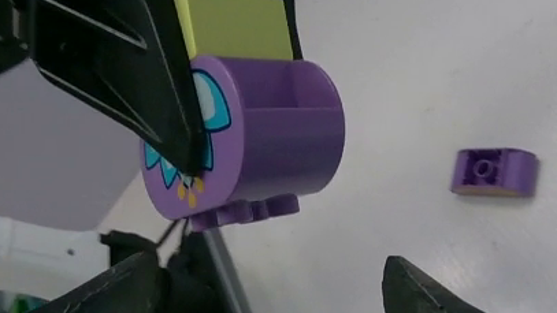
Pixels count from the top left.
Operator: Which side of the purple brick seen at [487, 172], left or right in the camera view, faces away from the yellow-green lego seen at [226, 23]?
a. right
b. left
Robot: a.
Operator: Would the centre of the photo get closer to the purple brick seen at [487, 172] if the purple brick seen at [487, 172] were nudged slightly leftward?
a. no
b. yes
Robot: b.
